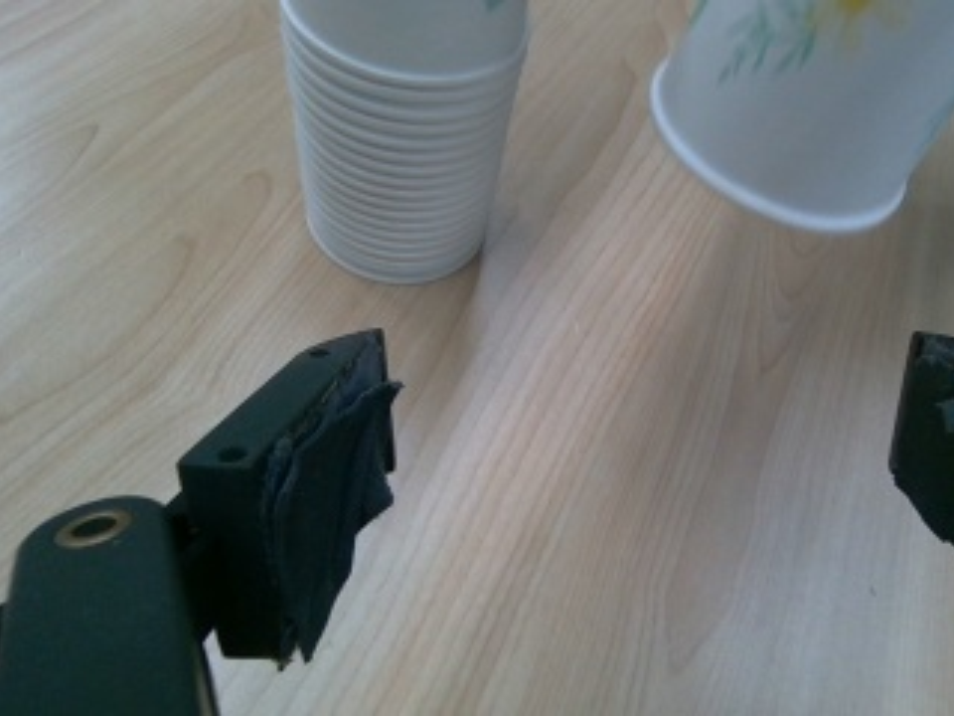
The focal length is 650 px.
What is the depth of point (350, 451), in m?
0.08
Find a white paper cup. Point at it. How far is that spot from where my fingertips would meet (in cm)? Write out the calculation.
Where the fingertips would meet: pixel (633, 401), depth ≈ 11.4 cm
White paper cup: pixel (809, 88), depth ≈ 12.7 cm
Ahead = object depth - fingertip depth = 12.7 - 11.4 = 1.3 cm
Right of the fingertips ≈ 3.6 cm
Down from the fingertips ≈ -6.1 cm
Total distance = sqrt(ahead^2 + right^2 + down^2) = sqrt(1.3^2 + 3.6^2 + (-6.1)^2) = 7.2 cm
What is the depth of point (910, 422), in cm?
9.4
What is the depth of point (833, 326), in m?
0.30
